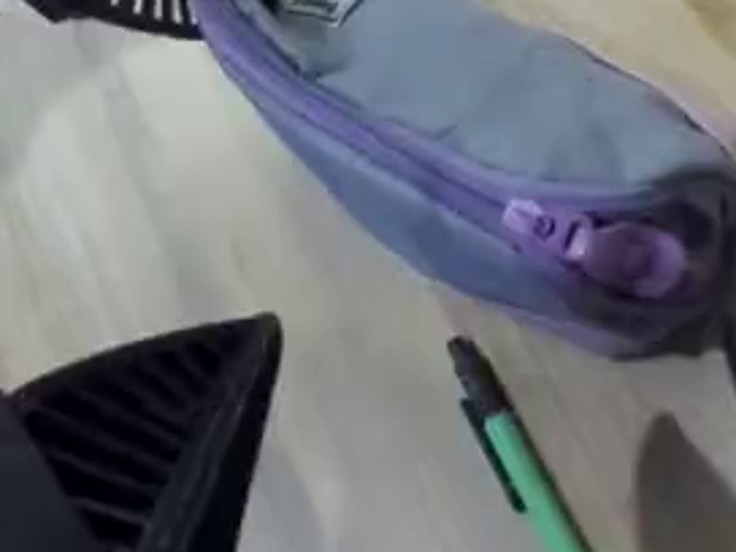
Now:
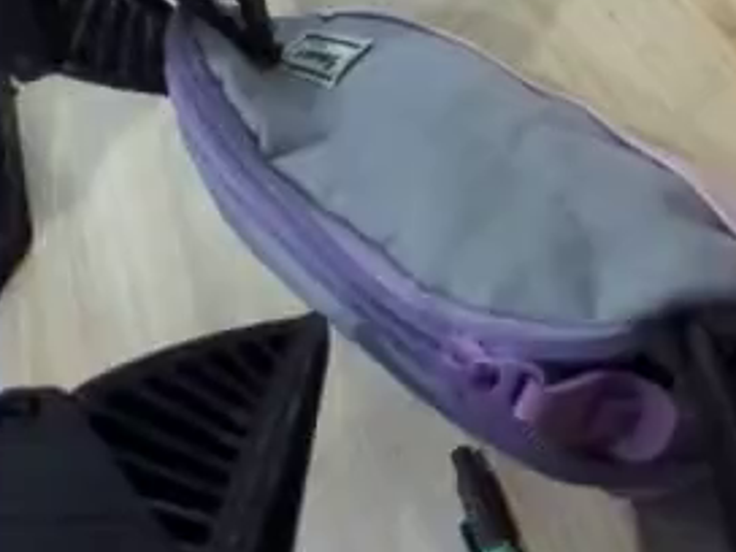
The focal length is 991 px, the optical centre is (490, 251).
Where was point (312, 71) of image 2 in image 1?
[314, 15]
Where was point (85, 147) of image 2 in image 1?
[14, 114]
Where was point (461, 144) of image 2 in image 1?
[480, 63]
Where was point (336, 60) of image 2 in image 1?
[336, 6]
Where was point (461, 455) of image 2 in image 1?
[456, 345]
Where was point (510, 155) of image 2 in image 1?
[524, 70]
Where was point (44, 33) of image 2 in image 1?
out of view
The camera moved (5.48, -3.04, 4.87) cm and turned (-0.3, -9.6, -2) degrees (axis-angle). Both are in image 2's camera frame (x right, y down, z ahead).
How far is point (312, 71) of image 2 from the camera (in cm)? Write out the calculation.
In image 1: (314, 15)
Lens distortion: small
Without the rotation = (314, 15) rotated by (0.3, 9.6, 2) degrees = (490, 10)
Disparity in x = 490 - 312 = 178 px
Pixels from centre = 490 - 490 = 0 px
Depth = (focal length × move right - pixels from centre × move ahead) / disparity = (991 × 5.48 - 0 × 4.87) / 178 = (5430.68 - 0) / 178 = 5430.68 / 178 = 30.5 cm
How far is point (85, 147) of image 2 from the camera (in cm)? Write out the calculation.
In image 1: (14, 114)
Lens distortion: small
Without the rotation = (14, 114) rotated by (0.3, 9.6, 2) degrees = (209, 105)
Disparity in x = 209 - 85 = 124 px
Pixels from centre = 209 - 490 = -281 px
Depth = (focal length × move right - pixels from centre × move ahead) / disparity = (991 × 5.48 - (-281) × 4.87) / 124 = (5430.68 - (-1368.47)) / 124 = 6799.15 / 124 = 54.8 cm
